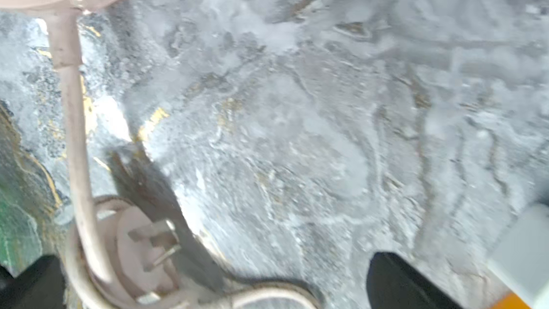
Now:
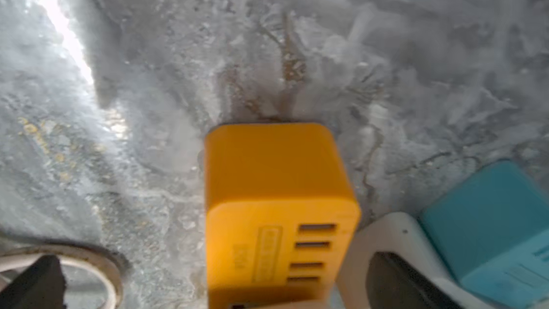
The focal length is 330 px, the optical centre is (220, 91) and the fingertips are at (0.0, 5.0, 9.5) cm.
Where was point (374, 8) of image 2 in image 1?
[461, 49]
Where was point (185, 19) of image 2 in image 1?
[351, 83]
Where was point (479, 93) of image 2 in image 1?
out of view
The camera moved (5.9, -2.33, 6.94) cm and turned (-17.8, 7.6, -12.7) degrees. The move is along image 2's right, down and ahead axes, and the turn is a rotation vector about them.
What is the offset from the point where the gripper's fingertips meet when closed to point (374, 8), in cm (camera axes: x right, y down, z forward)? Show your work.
In image 1: (461, 49)
Lens distortion: small
Corrected for the turn = (461, 49) rotated by (17.8, -7.6, 12.7) degrees = (426, -3)
Parallax in x = 426 - 374 = 52 px
Pixels from centre = 426 - 220 = 206 px
Depth = (focal length * move right - pixels from centre * move ahead) / parallax = (330 * 5.9 - 206 * 6.94) / 52 = (1947 - 1429.64) / 52 = 517.36 / 52 = 9.9 cm
Right of the camera ~ 4.7 cm
Down from the camera ~ -2.3 cm
Offset = (right, down, depth) - fingertips = (4.7, -2.3, 9.9) - (0.0, 5.0, 9.5) = (4.7, -7.3, 0.4) cm
Would closing now pinch that exact spot? no
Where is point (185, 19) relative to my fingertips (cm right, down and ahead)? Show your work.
In image 1: (351, 83)
Lens distortion: small
Corrected for the turn = (351, 83) rotated by (17.8, -7.6, 12.7) degrees = (317, 5)
Parallax in x = 317 - 185 = 132 px
Pixels from centre = 317 - 220 = 97 px
Depth = (focal length * move right - pixels from centre * move ahead) / parallax = (330 * 5.9 - 97 * 6.94) / 132 = (1947 - 673.18) / 132 = 1273.82 / 132 = 9.7 cm
Right of the camera = (x - centre x) * depth / focal length = (185 - 220) * 9.7 / 330 = -1.0 cm
Down from the camera = (y - centre y) * depth / focal length = (19 - 91) * 9.7 / 330 = -2.1 cm
Offset = (right, down, depth) - fingertips = (-1.0, -2.1, 9.7) - (0.0, 5.0, 9.5) = (-1.0, -7.1, 0.2) cm
Would closing now pinch that exact spot? no
